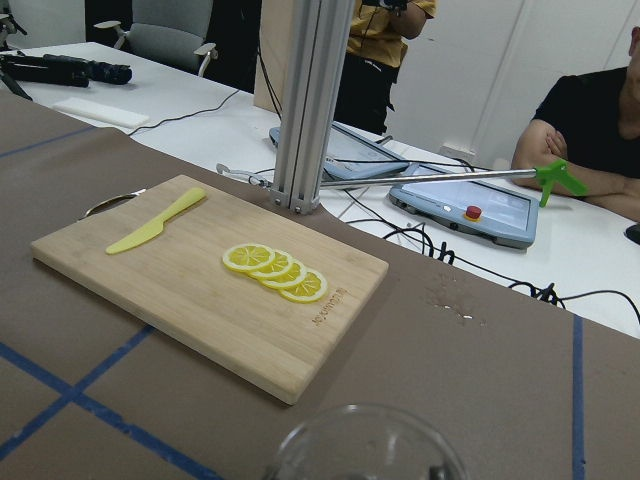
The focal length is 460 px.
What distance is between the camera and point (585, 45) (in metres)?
2.02

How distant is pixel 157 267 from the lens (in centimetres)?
49.2

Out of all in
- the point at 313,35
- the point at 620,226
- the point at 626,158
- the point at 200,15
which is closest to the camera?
the point at 313,35

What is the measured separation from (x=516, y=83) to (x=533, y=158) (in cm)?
124.3

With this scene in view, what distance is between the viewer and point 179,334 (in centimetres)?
42.9

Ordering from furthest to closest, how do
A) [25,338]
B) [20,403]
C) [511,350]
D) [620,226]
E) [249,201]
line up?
[620,226] > [249,201] > [511,350] > [25,338] > [20,403]

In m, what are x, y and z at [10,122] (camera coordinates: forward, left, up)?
(0.758, 0.511, 0.191)

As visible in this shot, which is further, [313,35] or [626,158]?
[626,158]

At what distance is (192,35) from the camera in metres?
2.46

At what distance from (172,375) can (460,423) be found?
25.8cm

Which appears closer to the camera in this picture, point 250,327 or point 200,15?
point 250,327

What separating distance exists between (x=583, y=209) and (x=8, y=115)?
1220mm

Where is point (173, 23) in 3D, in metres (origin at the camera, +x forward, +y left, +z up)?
(2.464, 0.788, 1.147)

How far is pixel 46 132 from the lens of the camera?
749 millimetres

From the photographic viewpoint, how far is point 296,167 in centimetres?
62.7

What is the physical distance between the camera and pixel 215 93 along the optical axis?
1.38 meters

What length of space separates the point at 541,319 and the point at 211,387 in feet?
1.30

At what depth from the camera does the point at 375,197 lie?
38.66 inches

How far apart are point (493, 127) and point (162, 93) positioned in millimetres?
1680

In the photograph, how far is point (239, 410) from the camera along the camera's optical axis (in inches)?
15.18

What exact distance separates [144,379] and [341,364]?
0.584ft

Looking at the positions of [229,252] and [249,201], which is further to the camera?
[249,201]

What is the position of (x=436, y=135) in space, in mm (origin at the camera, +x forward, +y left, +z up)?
(2461, -614, 548)
